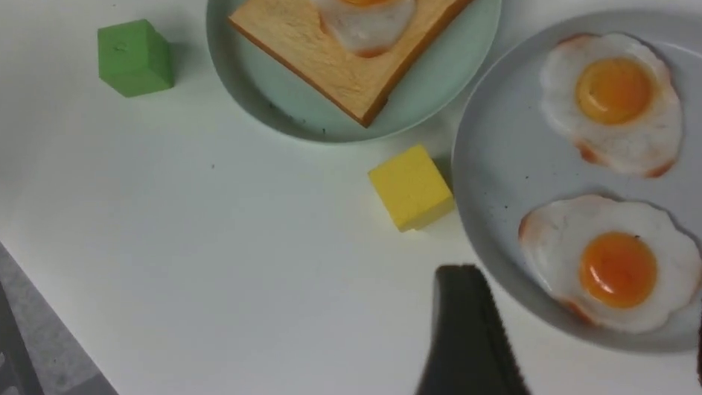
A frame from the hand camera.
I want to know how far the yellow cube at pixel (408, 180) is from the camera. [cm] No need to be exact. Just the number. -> 37
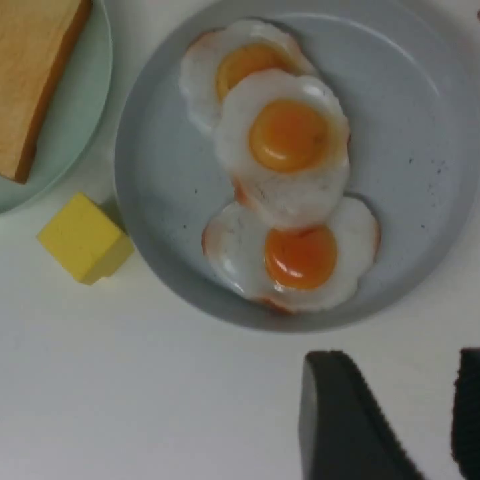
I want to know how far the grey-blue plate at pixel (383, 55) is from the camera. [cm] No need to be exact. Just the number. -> 33
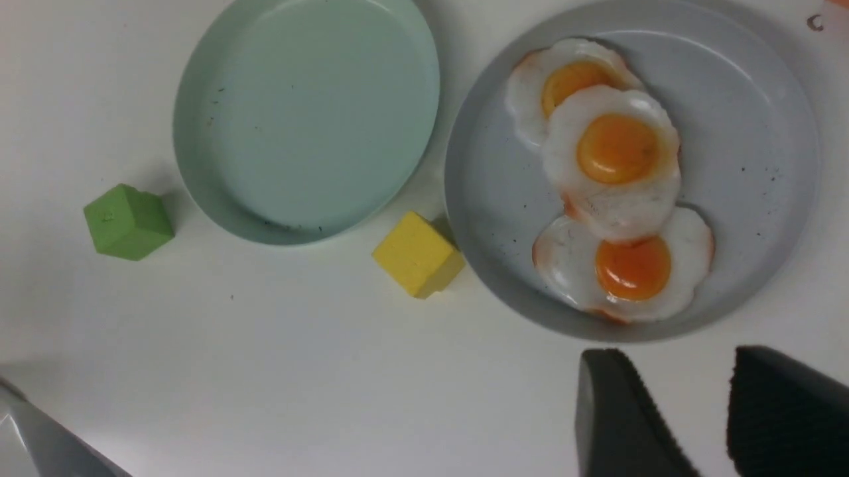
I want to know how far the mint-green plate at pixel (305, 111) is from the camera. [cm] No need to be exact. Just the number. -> 40
